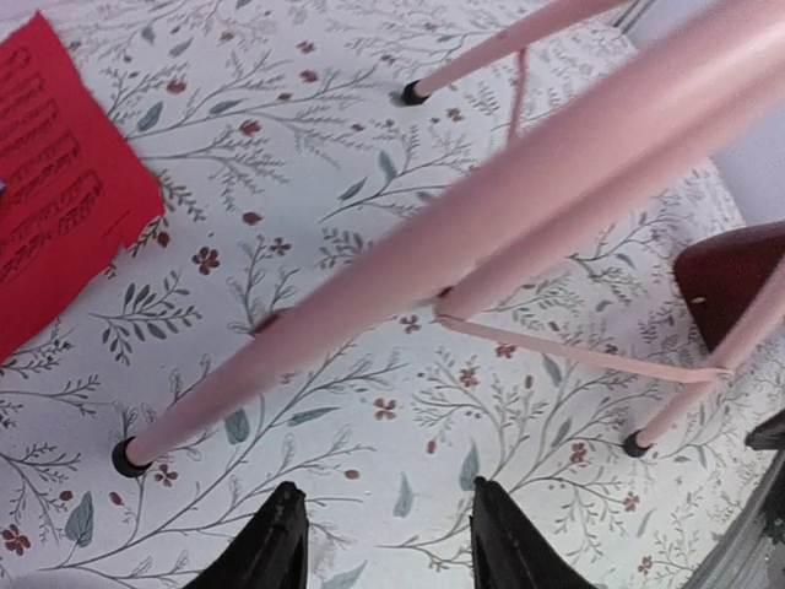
The red page lies ahead of the gripper tips, along the gripper axis, by 15 centimeters.
As shown by the wrist cam, the gripper reaches the leg @ x=513, y=42 in aim by moving up.
Aiming the tool tip at the red page without moving forward requires 20 centimeters to the left and 5 centimeters up.
Along where the gripper points, the separation between its tips and the leg @ x=513, y=42 is 22 centimeters.
Measured against the claw, the leg @ x=513, y=42 lies right.
